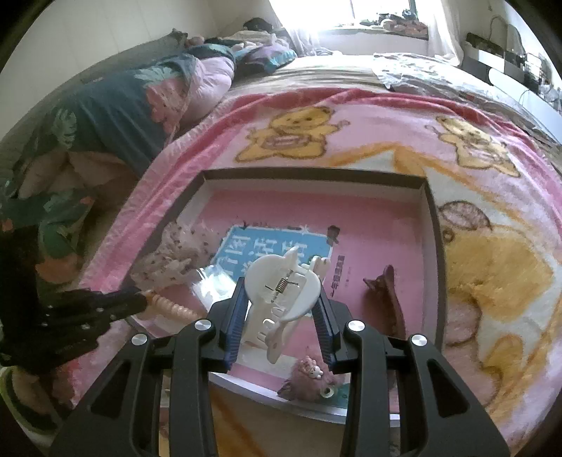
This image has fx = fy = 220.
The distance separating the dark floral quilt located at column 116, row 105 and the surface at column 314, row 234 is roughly 45.5 cm.
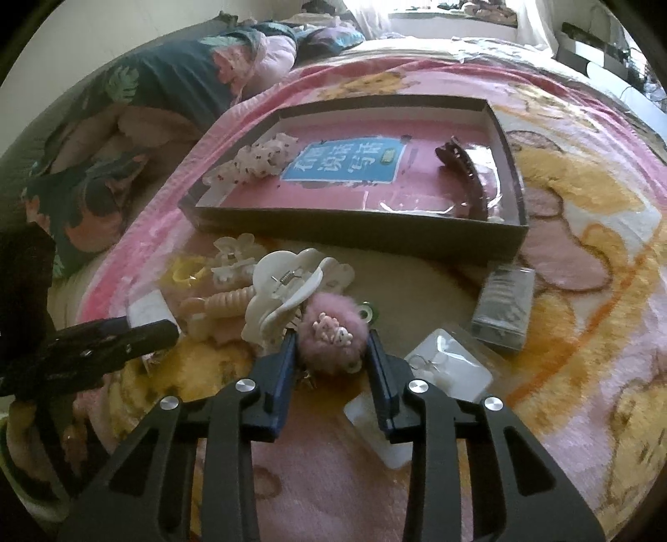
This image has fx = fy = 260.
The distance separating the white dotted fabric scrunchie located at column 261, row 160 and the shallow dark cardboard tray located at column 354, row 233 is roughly 15.2 cm.
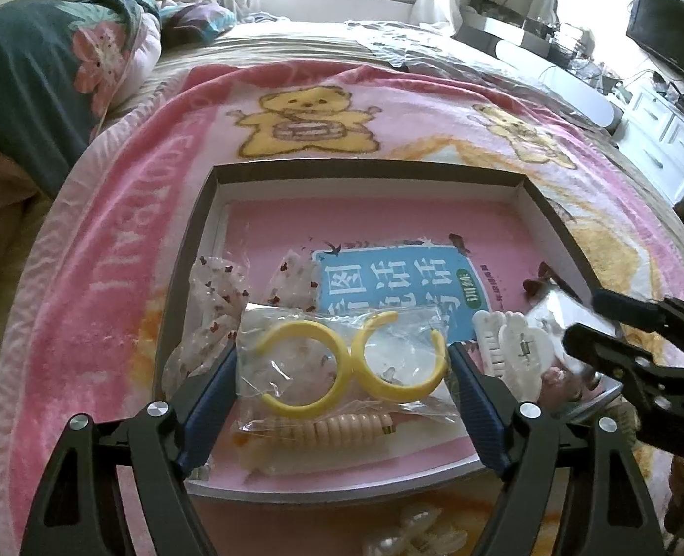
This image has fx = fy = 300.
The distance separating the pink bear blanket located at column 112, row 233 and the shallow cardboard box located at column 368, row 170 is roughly 23.7 cm.
